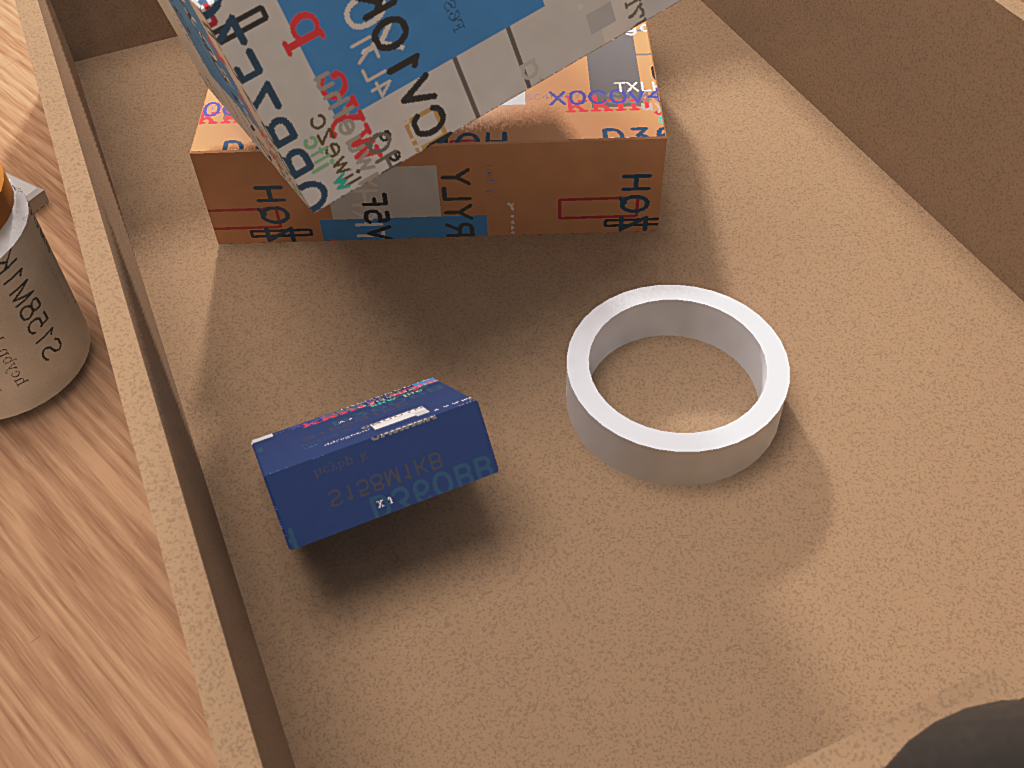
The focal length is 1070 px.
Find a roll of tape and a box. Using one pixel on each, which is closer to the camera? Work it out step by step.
Roll of tape: at (692, 322), depth ≈ 49.0 cm
Box: at (373, 459), depth ≈ 38.1 cm
Compare the depths: 38.1 < 49.0
Closer: box
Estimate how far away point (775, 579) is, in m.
0.41
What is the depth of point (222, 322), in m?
0.51
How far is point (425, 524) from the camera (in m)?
0.44
